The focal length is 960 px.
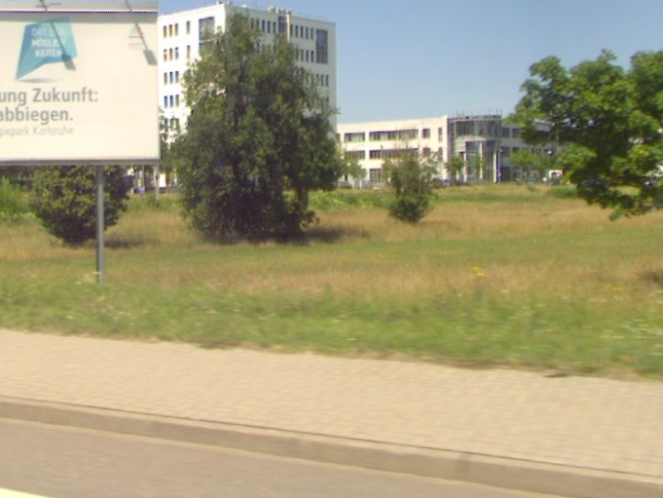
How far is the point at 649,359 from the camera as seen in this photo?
25.7 feet

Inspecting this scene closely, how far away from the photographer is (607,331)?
8.99 meters

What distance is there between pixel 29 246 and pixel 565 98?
33700 mm

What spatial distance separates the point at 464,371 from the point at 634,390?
1166 millimetres

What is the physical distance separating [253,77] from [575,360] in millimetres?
48939

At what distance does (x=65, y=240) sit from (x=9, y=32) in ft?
102

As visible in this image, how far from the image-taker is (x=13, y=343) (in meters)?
9.08

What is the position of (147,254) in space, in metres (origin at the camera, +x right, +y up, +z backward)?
(-9.49, -0.32, -48.74)

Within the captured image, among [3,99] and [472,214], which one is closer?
[3,99]

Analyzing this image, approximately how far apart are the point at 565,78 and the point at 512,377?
18957mm

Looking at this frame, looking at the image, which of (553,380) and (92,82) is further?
(92,82)

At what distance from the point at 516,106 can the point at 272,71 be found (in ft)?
101

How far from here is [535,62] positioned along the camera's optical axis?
25.6 metres

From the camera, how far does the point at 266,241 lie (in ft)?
188

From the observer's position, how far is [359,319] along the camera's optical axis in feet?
32.2

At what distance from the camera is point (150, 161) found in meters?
24.5

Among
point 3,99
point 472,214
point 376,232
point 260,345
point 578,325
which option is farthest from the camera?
point 472,214

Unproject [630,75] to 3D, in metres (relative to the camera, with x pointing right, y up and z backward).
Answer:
(7.70, 4.45, -27.31)

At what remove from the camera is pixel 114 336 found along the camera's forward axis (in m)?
9.31

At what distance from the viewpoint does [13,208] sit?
68.3 meters

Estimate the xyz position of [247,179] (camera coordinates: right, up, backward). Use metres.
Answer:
(-5.03, 3.95, -57.02)

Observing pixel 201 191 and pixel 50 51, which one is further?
pixel 201 191

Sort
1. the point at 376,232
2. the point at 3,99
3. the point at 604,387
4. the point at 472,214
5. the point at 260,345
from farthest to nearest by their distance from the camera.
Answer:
the point at 472,214
the point at 376,232
the point at 3,99
the point at 260,345
the point at 604,387
